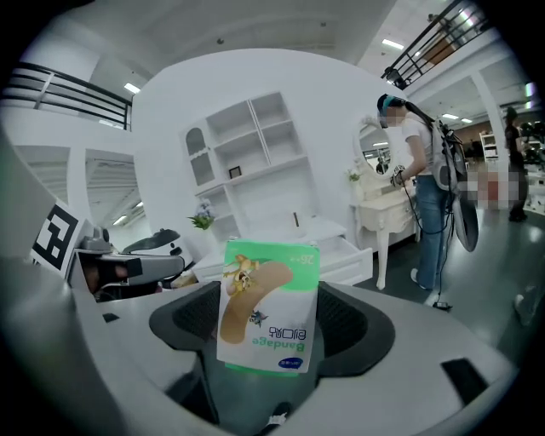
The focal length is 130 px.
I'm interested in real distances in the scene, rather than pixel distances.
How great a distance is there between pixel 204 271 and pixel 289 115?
132.6 cm

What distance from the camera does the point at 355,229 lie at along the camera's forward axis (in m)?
1.290

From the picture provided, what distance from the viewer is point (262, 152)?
1172 millimetres

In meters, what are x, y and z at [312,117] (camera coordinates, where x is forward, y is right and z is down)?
(1.103, 0.421, -1.040)

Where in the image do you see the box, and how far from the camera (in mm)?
(268, 306), 77 mm

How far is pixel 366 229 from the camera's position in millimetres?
1214

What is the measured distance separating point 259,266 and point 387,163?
1.916m

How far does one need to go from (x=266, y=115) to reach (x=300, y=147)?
537 millimetres

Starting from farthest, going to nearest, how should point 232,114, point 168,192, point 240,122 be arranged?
1. point 168,192
2. point 240,122
3. point 232,114

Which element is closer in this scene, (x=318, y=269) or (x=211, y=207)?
(x=318, y=269)

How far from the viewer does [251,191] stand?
124.1 centimetres

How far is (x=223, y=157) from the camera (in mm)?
1133

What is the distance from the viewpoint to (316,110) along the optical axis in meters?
1.083

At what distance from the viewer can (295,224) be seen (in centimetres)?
74.1

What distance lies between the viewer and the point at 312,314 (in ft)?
0.248

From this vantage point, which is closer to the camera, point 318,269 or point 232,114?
point 318,269

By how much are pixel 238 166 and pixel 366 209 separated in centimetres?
126.4

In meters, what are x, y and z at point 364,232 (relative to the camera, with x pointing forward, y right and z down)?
(1.222, 1.008, 0.150)
